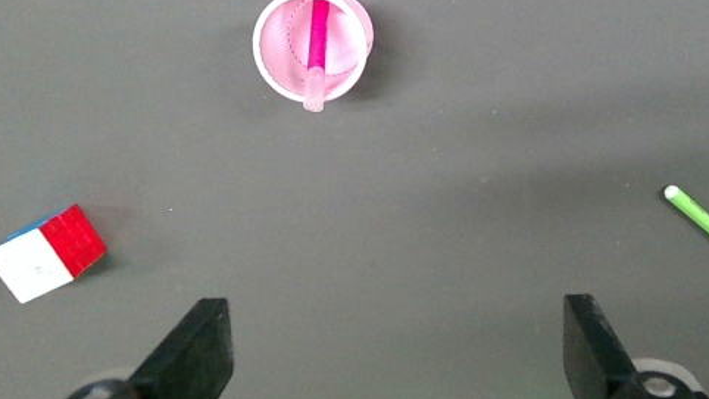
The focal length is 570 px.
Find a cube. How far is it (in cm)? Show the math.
Location: (40, 258)
Edges: (28, 225), (65, 283)
Apparent size = √((65 - 28)² + (283 - 225)²) = 69 px
Real size ≈ 6.5 cm
Depth = focal length × real size / apparent size = 570 × 6.5 / 69 = 53.7 cm
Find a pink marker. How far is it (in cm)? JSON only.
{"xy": [315, 86], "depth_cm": 45.6}
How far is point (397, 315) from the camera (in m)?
0.62
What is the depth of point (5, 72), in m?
0.55
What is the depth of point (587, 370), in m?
0.13
